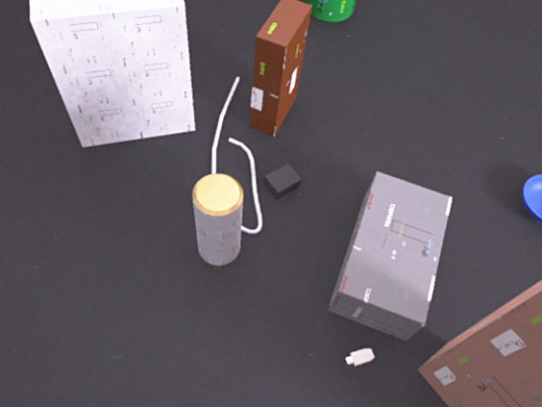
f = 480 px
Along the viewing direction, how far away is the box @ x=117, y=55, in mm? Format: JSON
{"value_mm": 564}
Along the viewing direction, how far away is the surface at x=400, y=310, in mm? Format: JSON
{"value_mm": 526}
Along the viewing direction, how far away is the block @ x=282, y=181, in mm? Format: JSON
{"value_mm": 655}
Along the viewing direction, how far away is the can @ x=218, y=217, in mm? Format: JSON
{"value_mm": 497}
